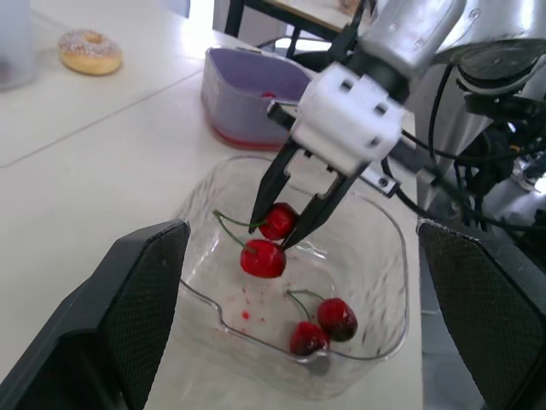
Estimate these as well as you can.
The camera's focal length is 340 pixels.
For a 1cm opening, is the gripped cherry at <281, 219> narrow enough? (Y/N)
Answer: N
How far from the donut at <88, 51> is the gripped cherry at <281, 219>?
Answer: about 37.9cm
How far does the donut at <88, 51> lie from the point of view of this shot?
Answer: about 43.3cm
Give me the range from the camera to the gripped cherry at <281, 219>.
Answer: about 23.8cm
